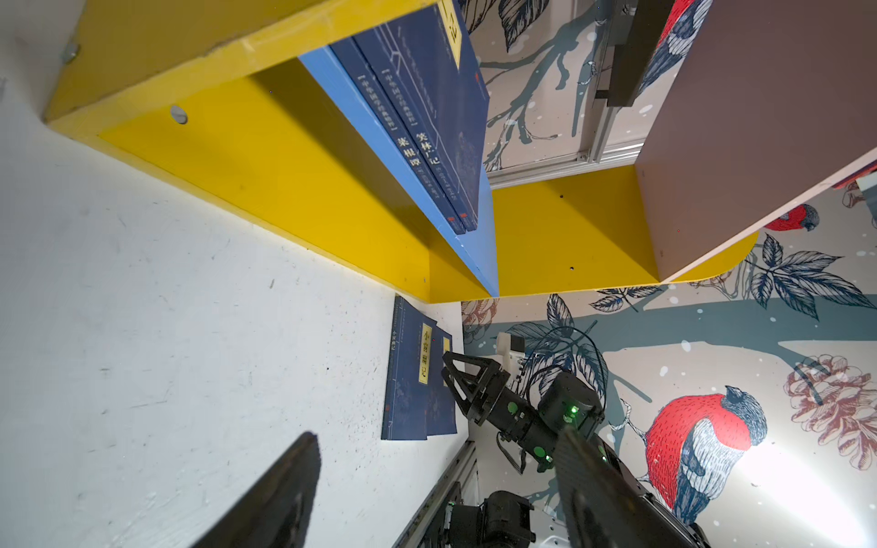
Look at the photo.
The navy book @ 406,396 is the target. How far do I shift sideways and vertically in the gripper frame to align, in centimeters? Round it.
Left: 4 centimetres, then down: 27 centimetres.

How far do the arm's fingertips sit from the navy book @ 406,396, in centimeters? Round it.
38 centimetres.

